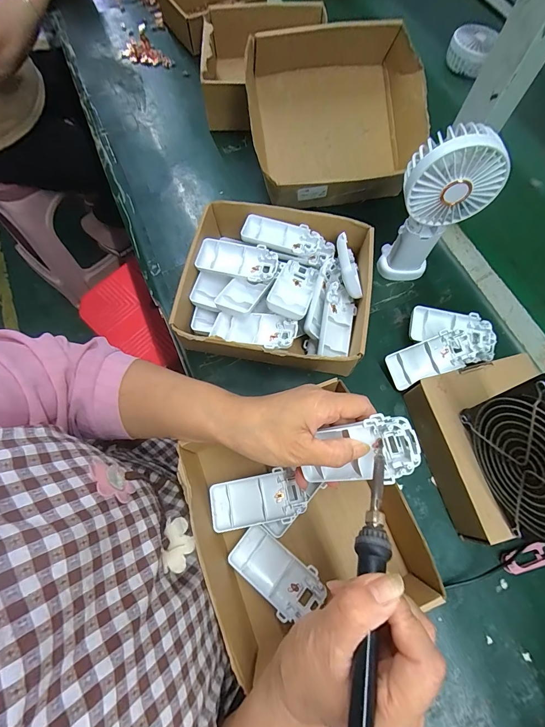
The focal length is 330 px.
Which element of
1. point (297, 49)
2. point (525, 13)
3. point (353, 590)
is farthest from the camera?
point (297, 49)

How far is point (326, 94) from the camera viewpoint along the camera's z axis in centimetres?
48.7

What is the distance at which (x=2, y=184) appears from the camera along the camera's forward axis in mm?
855

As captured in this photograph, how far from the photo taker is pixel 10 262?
1408mm

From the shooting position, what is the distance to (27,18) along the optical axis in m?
0.647

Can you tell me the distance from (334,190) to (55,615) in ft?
1.653

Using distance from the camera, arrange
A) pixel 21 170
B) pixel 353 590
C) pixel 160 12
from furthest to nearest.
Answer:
1. pixel 21 170
2. pixel 160 12
3. pixel 353 590

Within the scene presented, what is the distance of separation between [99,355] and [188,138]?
427mm

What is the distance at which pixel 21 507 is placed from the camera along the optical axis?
0.633 feet

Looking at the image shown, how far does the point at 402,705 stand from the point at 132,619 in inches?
6.29

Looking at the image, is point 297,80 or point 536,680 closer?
point 536,680

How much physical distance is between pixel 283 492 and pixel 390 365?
0.191 meters

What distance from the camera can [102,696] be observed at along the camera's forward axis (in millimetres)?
179

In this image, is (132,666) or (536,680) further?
(536,680)

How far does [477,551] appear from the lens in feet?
1.133

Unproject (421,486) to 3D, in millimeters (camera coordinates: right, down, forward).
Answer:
(163, 135, 363)

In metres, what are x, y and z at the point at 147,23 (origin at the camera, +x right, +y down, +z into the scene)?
(-0.236, -0.641, 0.633)

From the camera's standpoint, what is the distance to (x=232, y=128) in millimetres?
548

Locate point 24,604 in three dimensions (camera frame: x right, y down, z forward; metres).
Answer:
(-0.126, 0.122, 0.169)

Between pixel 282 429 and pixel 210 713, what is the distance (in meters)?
0.209

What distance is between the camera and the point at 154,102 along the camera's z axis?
1.879 ft

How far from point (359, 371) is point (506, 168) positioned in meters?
0.245

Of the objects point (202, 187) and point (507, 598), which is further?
point (202, 187)
